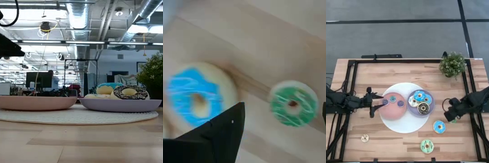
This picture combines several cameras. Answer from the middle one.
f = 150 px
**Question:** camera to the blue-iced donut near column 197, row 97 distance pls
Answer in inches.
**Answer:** 6.6

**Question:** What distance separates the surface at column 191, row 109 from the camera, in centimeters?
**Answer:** 17.6

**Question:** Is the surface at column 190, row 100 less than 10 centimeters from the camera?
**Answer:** no

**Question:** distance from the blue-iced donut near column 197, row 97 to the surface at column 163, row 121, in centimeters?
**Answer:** 12.0

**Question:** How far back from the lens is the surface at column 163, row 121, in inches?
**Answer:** 9.9

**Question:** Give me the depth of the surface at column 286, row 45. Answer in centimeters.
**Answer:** 13.3

